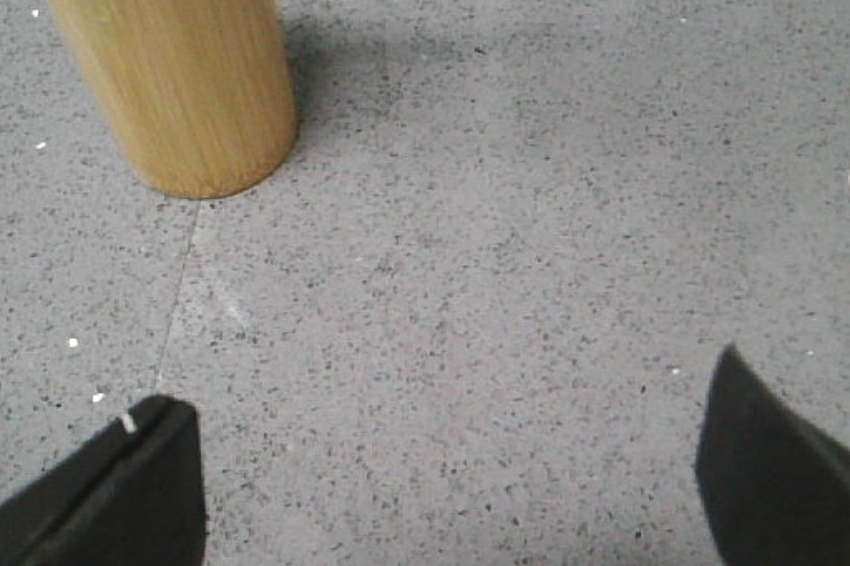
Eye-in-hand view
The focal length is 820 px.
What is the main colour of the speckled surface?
The speckled surface is mainly grey.
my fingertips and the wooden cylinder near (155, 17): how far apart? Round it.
21 cm away.
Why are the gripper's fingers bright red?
They are black, not red.
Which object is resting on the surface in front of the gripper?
A wooden cylinder is resting on the surface.
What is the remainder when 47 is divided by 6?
The remainder is 5.
